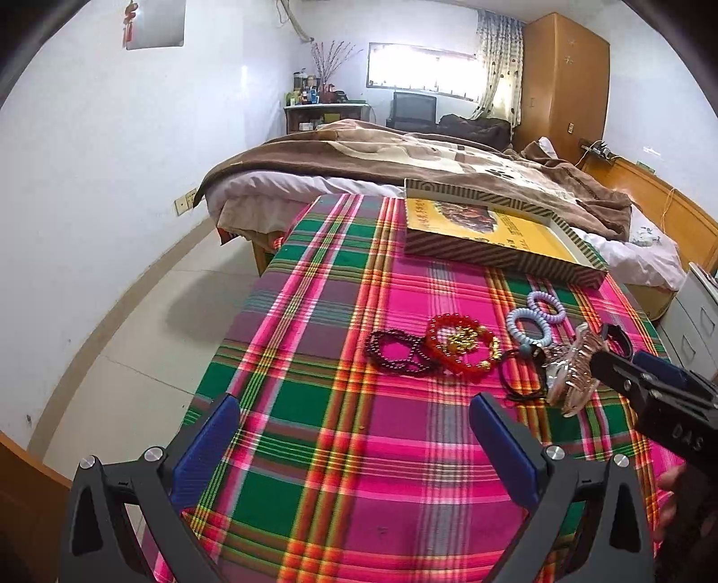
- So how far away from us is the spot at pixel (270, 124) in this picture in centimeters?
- 182.6 cm
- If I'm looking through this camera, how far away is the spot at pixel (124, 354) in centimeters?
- 78.3 cm
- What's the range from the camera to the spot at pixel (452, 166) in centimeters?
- 91.4 cm
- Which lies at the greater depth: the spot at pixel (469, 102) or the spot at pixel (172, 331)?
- the spot at pixel (469, 102)
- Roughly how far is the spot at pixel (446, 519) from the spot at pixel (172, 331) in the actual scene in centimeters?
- 107.9 cm
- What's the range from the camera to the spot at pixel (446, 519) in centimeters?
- 12.2 cm
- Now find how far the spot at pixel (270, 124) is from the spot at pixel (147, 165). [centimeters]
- 133.6 cm
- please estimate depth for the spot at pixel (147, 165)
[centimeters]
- 86.4 cm
